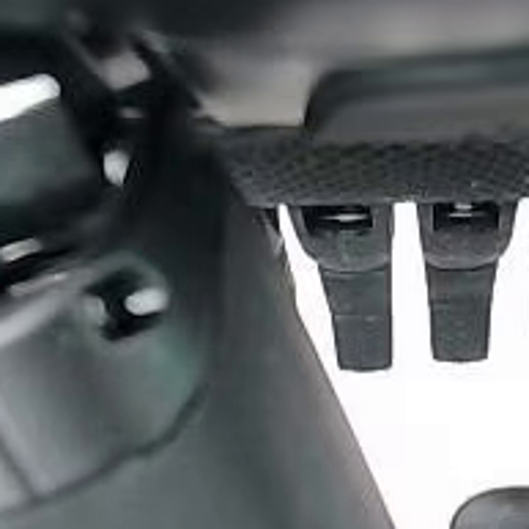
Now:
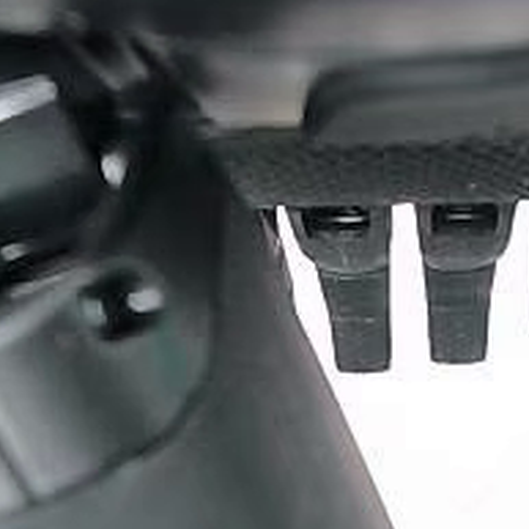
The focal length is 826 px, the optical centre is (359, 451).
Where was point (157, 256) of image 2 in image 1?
on the gripper
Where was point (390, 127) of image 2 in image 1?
on the gripper
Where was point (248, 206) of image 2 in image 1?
on the gripper
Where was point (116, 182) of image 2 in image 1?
on the gripper
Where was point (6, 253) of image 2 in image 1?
on the gripper
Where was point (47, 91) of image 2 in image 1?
on the gripper
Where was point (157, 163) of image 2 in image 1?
on the gripper
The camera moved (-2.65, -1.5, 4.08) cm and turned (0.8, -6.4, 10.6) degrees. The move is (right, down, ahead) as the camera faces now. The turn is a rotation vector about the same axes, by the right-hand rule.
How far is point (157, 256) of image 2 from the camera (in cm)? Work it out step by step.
Same point in image 1: it moves with the camera, so can't triangulate
Estimated depth ≈ 6.2 cm
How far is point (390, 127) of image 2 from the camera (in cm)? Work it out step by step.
Same point in image 1: it moves with the camera, so can't triangulate
Estimated depth ≈ 7.3 cm
